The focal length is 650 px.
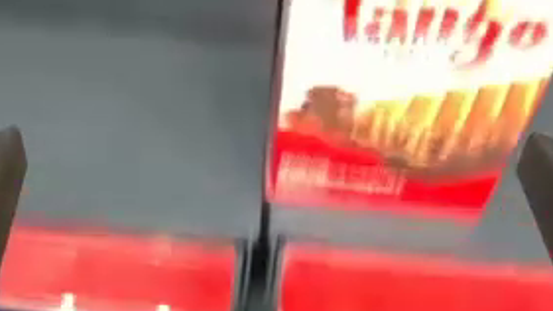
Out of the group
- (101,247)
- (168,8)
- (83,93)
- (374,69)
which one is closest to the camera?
(374,69)

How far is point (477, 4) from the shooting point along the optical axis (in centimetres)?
21.3

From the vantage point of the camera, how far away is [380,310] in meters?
0.282

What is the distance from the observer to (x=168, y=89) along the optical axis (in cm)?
34.0

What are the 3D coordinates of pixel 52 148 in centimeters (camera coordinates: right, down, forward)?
(-10.9, -0.3, 30.5)

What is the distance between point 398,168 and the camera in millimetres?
270

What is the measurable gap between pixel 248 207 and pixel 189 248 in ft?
0.108

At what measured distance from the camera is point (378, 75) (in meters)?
0.235

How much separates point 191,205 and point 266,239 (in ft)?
0.121

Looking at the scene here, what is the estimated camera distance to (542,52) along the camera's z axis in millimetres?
226

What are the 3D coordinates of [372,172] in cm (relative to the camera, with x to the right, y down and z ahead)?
(4.0, 0.7, 27.2)

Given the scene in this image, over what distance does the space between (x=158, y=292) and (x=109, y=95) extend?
0.113m

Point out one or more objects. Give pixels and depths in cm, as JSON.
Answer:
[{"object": "wafer box", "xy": [441, 24], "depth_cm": 21.8}]

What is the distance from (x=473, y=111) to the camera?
0.246 metres

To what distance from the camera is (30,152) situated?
0.995 ft

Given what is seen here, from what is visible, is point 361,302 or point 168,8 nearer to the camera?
point 361,302

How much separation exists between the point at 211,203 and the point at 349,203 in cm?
6.2

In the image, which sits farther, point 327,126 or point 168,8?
point 168,8
